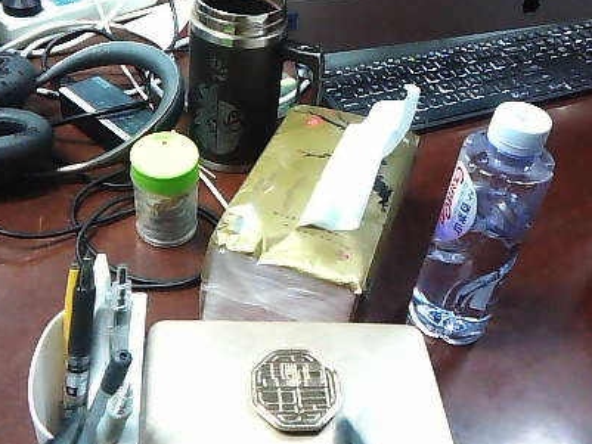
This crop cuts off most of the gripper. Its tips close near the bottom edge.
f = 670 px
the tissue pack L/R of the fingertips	right
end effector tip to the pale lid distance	24.2 centimeters
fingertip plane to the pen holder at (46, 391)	15.2 centimeters
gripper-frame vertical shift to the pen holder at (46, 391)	down: 17.4 centimeters
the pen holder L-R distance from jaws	left: 10.1 centimeters
